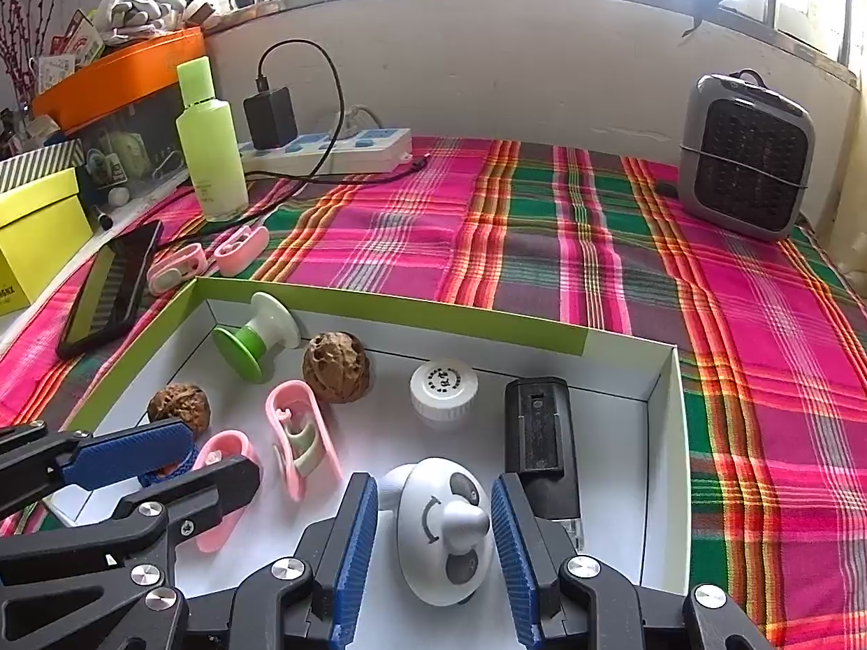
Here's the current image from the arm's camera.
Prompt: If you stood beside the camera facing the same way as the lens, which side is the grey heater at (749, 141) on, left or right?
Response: right

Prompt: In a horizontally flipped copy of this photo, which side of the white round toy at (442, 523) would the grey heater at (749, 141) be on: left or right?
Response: left

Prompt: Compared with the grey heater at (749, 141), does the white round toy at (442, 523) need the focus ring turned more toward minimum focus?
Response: yes

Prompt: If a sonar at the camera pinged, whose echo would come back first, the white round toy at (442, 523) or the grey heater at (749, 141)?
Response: the white round toy

